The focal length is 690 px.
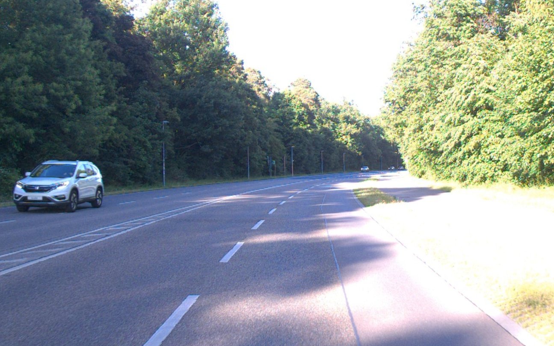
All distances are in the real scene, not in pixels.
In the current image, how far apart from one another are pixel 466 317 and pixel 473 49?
35.6m

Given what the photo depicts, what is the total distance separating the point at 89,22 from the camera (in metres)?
42.6

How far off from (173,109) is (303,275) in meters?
65.7

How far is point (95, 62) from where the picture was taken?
1871 inches

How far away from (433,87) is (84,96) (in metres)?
29.3

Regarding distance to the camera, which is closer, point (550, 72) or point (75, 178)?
point (550, 72)

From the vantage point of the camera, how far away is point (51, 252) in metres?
12.3

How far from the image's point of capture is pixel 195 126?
71035 mm

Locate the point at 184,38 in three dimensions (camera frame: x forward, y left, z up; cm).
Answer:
(7004, 930, 1292)

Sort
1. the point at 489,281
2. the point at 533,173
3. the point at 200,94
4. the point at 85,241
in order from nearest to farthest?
the point at 489,281
the point at 85,241
the point at 533,173
the point at 200,94

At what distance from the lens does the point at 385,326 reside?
6651mm

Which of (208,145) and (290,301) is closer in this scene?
(290,301)

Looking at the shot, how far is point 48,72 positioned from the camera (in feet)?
134

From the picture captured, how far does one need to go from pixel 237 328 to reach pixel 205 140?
70732mm

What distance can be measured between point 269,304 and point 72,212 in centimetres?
1721

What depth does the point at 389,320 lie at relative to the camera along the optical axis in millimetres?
6944

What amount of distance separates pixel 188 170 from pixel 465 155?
132 ft

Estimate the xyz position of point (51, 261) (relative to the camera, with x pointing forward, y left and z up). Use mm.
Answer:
(11275, 3585, -1344)

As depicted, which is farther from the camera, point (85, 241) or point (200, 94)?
point (200, 94)

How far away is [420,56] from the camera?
48.1 m

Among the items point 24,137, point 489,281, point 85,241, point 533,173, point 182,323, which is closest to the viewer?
point 182,323

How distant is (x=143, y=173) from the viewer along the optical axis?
55.4m

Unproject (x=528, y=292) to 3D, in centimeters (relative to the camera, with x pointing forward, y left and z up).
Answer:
(825, -306, -140)
